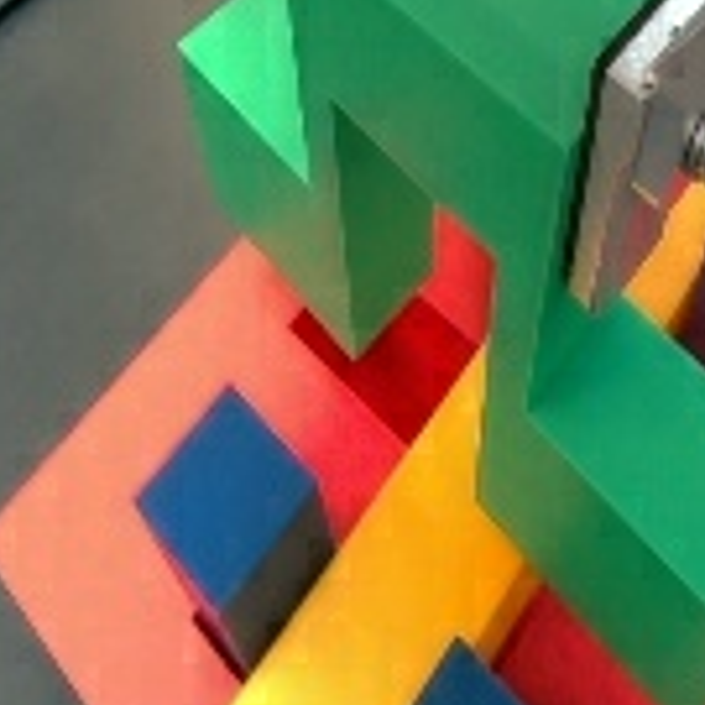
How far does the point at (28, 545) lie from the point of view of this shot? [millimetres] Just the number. 249
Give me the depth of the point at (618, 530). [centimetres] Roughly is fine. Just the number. 15
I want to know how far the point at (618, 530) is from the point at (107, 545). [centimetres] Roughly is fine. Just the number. 15
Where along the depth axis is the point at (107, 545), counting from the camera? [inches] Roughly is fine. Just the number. 10
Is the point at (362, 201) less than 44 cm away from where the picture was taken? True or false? True
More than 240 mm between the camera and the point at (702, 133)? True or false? False
